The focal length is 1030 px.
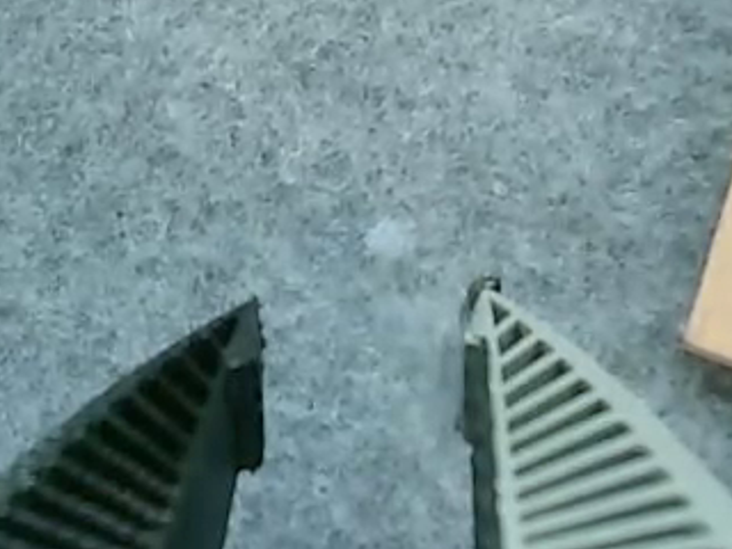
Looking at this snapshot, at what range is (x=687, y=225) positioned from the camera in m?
0.158

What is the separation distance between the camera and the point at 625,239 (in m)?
0.160

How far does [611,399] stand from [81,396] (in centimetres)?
9.9

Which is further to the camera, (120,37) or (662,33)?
(120,37)

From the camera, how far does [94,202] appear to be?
0.596ft

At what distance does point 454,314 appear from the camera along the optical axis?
0.163 meters

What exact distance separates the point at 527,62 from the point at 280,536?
3.33 inches

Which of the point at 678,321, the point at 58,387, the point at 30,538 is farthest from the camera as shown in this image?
the point at 58,387

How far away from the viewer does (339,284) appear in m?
0.168

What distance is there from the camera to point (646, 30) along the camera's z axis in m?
0.165

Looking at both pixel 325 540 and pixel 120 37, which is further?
pixel 120 37

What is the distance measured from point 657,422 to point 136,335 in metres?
0.096

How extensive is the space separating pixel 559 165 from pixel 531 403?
0.202ft

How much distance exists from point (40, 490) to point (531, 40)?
11.0 centimetres

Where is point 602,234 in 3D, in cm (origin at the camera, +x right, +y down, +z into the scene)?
(3.6, -0.6, 16.1)

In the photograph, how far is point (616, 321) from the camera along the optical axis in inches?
6.22

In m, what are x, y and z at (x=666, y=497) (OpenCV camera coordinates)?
(0.027, 0.020, 0.099)

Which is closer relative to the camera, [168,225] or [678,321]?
[678,321]

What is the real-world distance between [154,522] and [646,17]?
0.374 ft

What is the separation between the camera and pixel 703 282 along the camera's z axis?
0.149 meters

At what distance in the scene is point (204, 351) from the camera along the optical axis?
0.401ft

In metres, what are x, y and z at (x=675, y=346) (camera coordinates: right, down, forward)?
(0.045, 0.010, 0.156)

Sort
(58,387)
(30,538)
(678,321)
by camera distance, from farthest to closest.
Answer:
(58,387) → (678,321) → (30,538)
